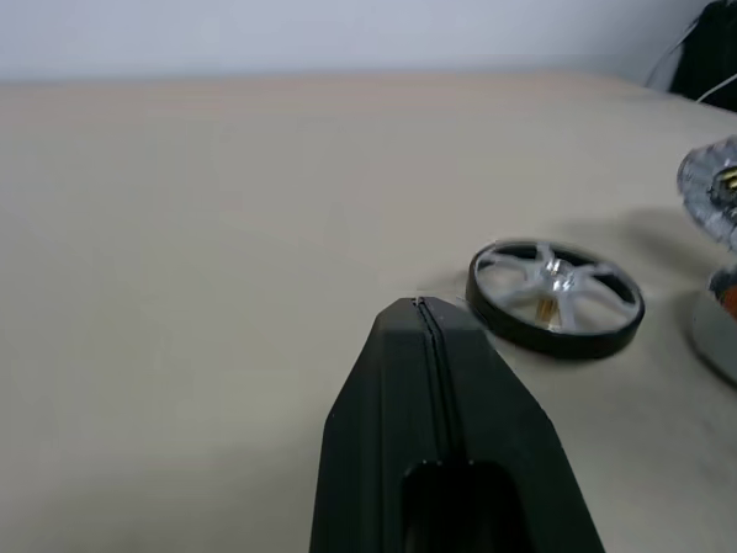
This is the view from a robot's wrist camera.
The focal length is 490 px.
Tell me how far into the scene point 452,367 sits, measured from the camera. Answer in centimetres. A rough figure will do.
7
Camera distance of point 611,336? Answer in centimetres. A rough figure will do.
20
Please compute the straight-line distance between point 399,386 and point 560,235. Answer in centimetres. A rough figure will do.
28
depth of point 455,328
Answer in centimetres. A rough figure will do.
8
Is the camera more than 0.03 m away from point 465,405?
Yes
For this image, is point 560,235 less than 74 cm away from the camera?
Yes
